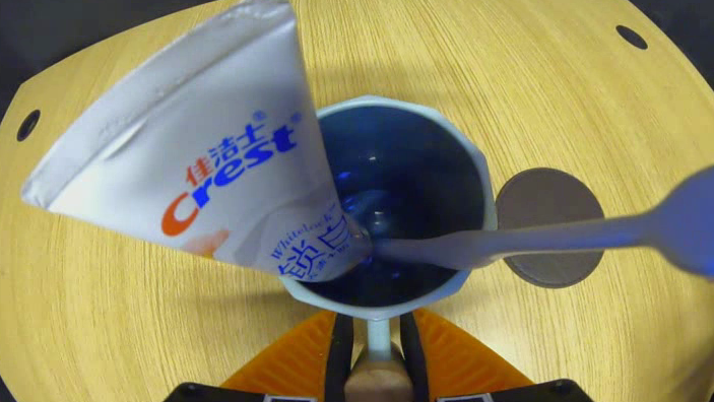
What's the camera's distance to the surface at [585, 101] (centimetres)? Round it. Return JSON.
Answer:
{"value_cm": 26}
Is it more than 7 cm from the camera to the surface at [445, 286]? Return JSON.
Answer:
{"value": true}
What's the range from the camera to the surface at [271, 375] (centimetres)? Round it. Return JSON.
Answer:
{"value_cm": 9}
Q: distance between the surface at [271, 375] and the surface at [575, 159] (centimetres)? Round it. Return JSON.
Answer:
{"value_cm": 29}
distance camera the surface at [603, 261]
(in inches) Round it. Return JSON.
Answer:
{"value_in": 8}
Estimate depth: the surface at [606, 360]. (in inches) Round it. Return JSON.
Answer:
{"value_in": 7}
